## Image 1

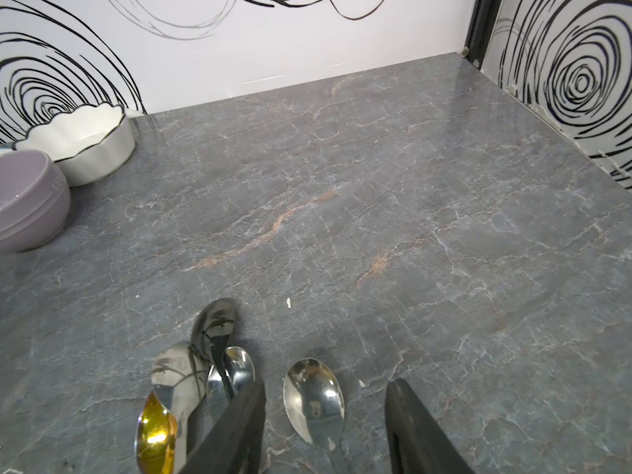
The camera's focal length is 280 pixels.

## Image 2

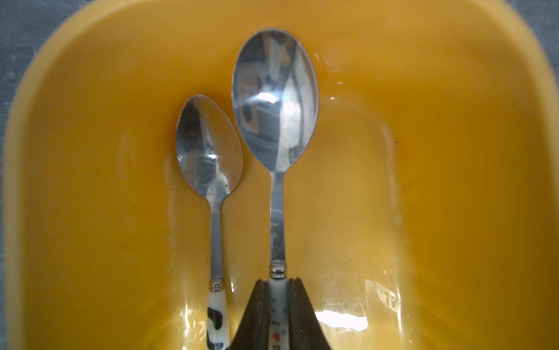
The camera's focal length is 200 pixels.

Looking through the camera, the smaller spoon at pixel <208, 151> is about eleven centimetres away.
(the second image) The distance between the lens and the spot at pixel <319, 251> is twelve centimetres.
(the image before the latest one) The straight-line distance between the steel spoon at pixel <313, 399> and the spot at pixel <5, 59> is sixty-six centimetres.
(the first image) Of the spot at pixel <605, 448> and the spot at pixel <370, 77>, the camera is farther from the spot at pixel <370, 77>.
